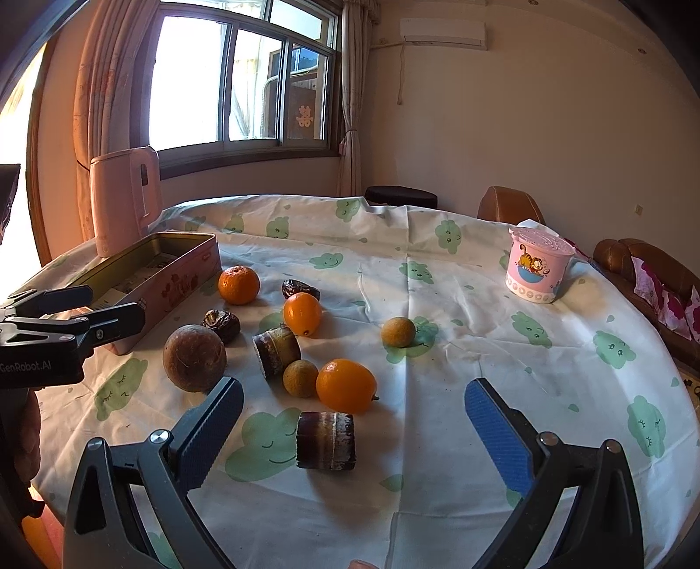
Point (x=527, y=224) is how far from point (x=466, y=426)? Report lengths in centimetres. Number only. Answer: 45.3
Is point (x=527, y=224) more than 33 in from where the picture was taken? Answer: nope
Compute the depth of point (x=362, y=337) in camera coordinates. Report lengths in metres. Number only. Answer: 0.237
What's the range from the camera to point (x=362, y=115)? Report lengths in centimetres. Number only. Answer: 210.8
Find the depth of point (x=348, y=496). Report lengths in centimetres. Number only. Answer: 11.7
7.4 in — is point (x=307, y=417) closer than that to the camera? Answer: yep
